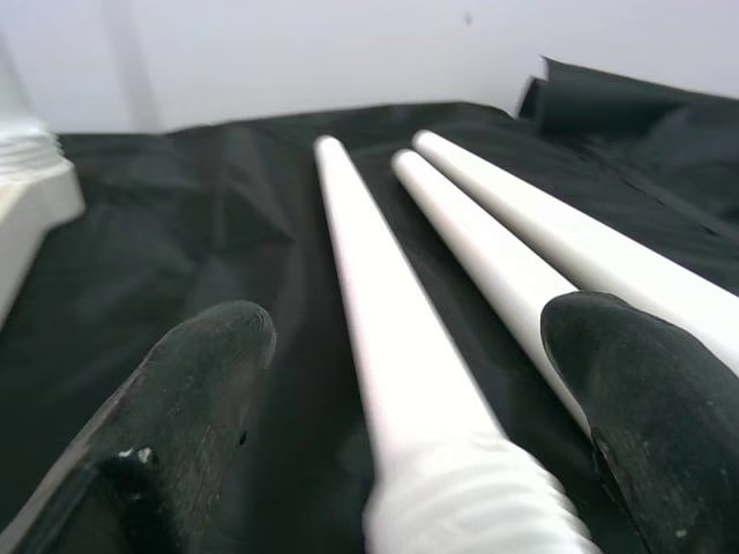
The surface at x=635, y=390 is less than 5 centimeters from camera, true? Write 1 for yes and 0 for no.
0
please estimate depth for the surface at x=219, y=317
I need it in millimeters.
I'd say 84 millimeters.
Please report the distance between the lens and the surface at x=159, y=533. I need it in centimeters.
Approximately 5.9 centimeters.
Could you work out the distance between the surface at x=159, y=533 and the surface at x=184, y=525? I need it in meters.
approx 0.004 meters
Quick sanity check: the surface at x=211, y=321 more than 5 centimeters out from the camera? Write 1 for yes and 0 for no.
1
